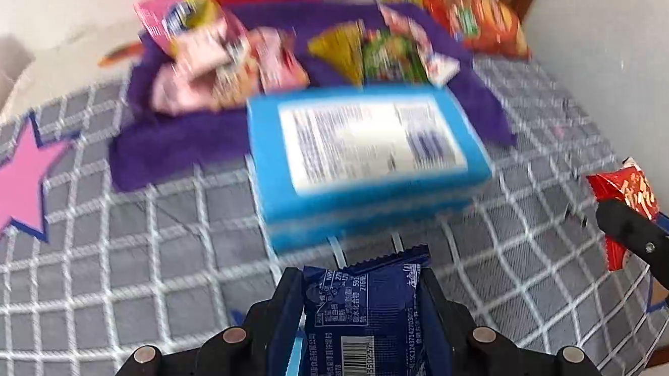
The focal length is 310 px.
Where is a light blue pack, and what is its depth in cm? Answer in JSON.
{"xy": [344, 162], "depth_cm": 17.8}
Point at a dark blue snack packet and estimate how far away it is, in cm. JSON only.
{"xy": [364, 348], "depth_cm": 10.0}
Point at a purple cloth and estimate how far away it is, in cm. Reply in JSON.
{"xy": [160, 146], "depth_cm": 19.4}
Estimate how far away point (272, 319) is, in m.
0.08
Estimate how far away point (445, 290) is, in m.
0.21
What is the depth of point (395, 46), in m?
0.28
